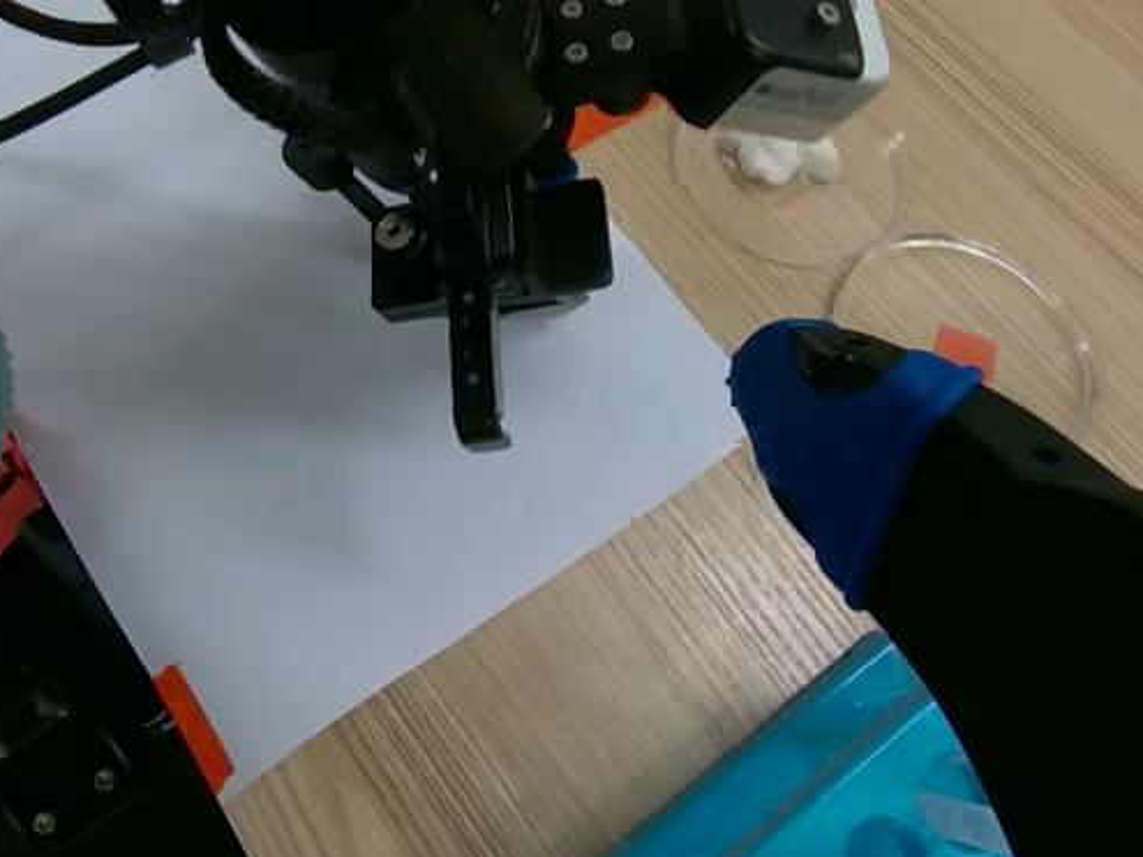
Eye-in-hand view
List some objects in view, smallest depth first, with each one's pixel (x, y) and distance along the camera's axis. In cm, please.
- orange tape strip: [204, 744], 24.5 cm
- orange tape strip: [954, 345], 31.9 cm
- clear petri dish: [913, 287], 32.8 cm
- white cotton ball: [767, 160], 33.2 cm
- clear petri dish: [800, 222], 33.6 cm
- white cotton ball: [823, 160], 33.7 cm

